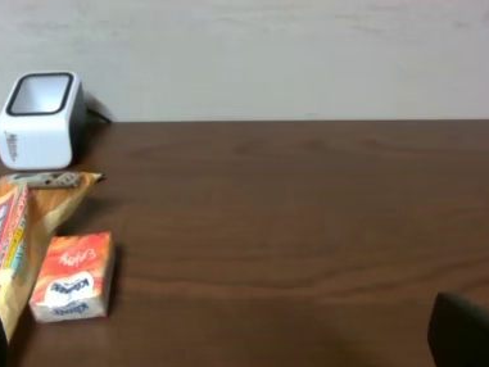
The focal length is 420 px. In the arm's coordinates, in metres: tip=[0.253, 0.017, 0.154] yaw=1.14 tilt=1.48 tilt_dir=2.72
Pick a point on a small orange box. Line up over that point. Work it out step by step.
Small orange box: pixel (71, 294)
Going straight down, the gripper lands: below the image
Offset right in the image ≈ -0.102 m
Offset up in the image ≈ 0.149 m
Image right, in the arm's axes = (cos(yaw), sin(yaw)) = (cos(1.14), sin(1.14)) = (0.418, 0.909)
Image up, in the arm's axes = (-sin(yaw), cos(yaw)) = (-0.909, 0.418)
Move = offset right * image right + offset up * image up = -0.102 * (0.418, 0.909) + 0.149 * (-0.909, 0.418) = (-0.178, -0.030) m
Target = tip + move = (0.253, 0.017) + (-0.178, -0.030) = (0.075, -0.013) m
Distance to move = sqrt((-0.178)^2 + (-0.030)^2) = 0.181 m
Lined up before the move (within 0.02 m)? 0.181 >= 0.02, so no
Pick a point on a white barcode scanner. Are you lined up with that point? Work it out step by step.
White barcode scanner: pixel (39, 125)
Going straight down, the gripper lands: below the image
Offset right in the image ≈ -0.201 m
Offset up in the image ≈ 0.380 m
Image right, in the arm's axes = (cos(yaw), sin(yaw)) = (cos(1.14), sin(1.14)) = (0.418, 0.909)
Image up, in the arm's axes = (-sin(yaw), cos(yaw)) = (-0.909, 0.418)
Move = offset right * image right + offset up * image up = -0.201 * (0.418, 0.909) + 0.380 * (-0.909, 0.418) = (-0.429, -0.024) m
Target = tip + move = (0.253, 0.017) + (-0.429, -0.024) = (-0.176, -0.007) m
Distance to move = sqrt((-0.429)^2 + (-0.024)^2) = 0.430 m
Lined up (within 0.02 m)? 0.430 >= 0.02, so no
